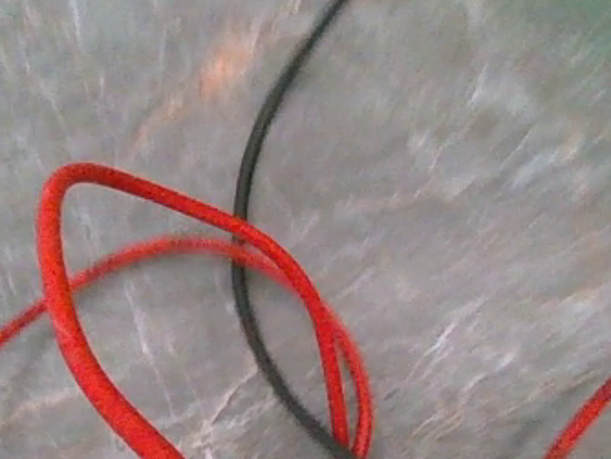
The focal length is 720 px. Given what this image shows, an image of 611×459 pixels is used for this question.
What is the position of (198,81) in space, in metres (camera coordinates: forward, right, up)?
(0.183, -0.027, 0.036)

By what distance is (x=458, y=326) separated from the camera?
0.16 m

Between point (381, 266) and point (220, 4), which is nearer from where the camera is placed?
point (381, 266)

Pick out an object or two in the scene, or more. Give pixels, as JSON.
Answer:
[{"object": "red cable", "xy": [141, 432]}, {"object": "black cable", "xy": [240, 295]}]

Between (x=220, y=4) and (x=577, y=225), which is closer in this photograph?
(x=577, y=225)

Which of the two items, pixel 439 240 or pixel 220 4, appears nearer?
pixel 439 240

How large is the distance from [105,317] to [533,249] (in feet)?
0.33

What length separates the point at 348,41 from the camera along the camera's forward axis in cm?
18.4

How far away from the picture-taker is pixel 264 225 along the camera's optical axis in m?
0.17

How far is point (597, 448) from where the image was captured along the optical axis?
0.15 meters

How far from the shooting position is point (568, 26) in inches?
7.19

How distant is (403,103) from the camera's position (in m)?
0.18

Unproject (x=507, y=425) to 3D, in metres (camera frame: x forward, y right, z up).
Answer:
(0.156, 0.044, -0.043)

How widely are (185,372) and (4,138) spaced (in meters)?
0.08

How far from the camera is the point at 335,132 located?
0.18 meters

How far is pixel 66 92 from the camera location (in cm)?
18.4

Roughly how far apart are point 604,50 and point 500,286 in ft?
0.21

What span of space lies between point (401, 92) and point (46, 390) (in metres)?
0.11
